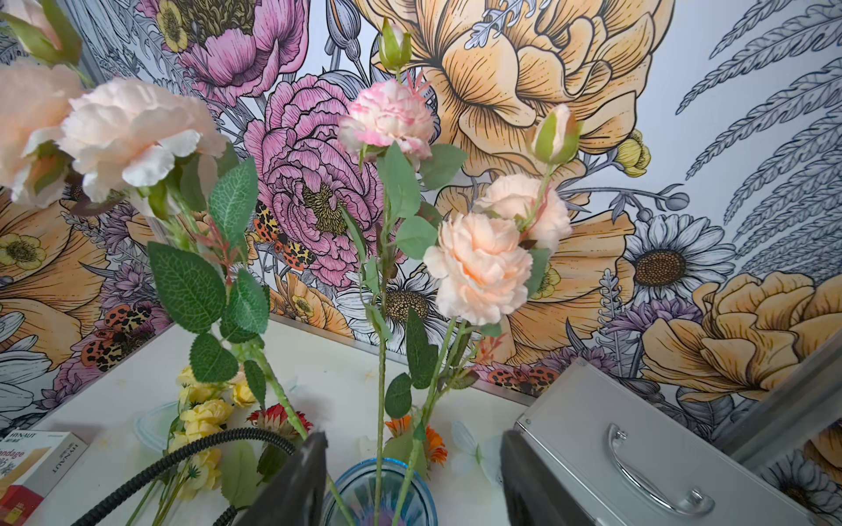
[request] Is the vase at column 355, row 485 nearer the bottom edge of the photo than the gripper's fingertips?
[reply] yes
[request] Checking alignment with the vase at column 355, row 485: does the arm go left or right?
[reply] left
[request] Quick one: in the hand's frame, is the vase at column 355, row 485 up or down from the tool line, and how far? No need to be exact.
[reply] 19 centimetres down
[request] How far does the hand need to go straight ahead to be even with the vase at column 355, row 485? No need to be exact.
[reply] 10 centimetres
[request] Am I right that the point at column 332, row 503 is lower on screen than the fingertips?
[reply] yes
